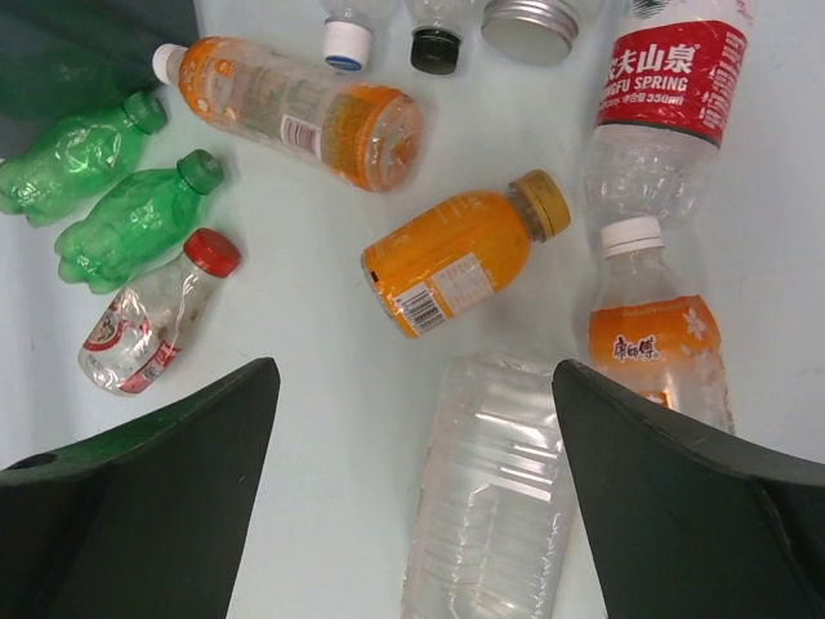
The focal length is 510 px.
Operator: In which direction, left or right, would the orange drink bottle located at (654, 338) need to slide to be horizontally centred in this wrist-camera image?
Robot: left
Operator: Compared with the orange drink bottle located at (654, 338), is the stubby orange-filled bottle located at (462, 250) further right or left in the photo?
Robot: left
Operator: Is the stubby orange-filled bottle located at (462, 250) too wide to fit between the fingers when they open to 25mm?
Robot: yes
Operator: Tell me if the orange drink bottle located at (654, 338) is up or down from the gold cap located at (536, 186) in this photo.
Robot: down
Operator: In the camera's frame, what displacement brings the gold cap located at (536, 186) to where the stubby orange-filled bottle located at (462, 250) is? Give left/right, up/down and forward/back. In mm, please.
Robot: left: 43mm / down: 37mm / back: 9mm
